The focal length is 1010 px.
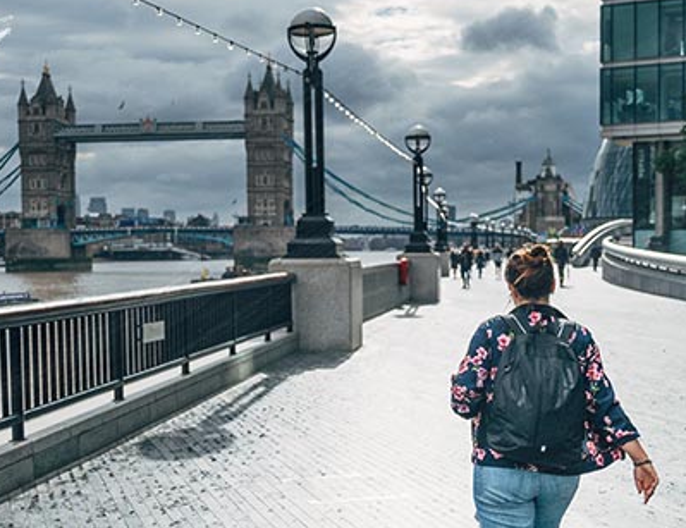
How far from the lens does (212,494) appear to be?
6425 millimetres

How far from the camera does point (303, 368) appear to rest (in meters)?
12.9

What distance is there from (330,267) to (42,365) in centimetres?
804

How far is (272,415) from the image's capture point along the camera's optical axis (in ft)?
31.0

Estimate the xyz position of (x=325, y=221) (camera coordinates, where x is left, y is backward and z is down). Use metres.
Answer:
(0.27, -14.96, -0.63)

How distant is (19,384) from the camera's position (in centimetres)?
663

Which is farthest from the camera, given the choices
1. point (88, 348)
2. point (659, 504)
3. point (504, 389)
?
point (88, 348)

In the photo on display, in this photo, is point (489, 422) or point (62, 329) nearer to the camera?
point (489, 422)

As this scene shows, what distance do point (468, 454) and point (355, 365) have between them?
5639 millimetres

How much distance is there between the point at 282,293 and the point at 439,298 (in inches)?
571

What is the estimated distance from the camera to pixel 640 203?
59.3m

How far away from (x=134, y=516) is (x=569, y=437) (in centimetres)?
320

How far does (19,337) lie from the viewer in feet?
22.1

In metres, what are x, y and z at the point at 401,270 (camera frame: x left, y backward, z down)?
(-1.44, -25.78, 0.18)

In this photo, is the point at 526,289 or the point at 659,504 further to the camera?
the point at 659,504

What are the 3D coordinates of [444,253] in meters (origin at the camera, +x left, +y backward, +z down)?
(-4.53, -46.77, -0.45)

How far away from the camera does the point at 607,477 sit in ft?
23.6

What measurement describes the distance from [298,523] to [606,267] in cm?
3862

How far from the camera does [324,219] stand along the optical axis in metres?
15.0

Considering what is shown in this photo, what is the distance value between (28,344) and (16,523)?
5.35 feet

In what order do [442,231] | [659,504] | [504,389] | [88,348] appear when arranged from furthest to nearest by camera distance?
[442,231] > [88,348] > [659,504] > [504,389]

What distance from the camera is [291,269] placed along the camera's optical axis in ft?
48.9

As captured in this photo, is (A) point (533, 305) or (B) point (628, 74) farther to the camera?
(B) point (628, 74)
